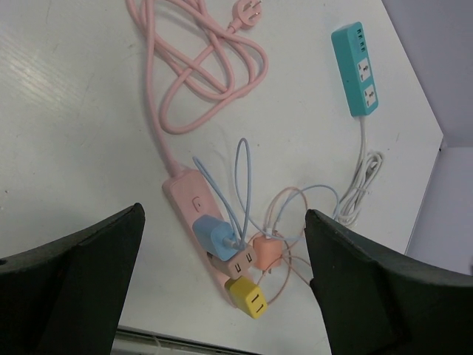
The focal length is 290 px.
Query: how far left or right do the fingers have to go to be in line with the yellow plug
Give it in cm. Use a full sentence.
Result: The off-center distance of the yellow plug from the gripper centerline is 2.0cm to the right.
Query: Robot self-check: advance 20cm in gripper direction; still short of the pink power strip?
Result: nope
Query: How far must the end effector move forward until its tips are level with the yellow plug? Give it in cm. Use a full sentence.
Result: The fingertips would come level with the yellow plug after a forward move of 3.2cm.
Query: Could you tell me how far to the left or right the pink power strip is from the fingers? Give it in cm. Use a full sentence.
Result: The lateral offset of the pink power strip from the gripper fingertips is 5.0cm to the left.
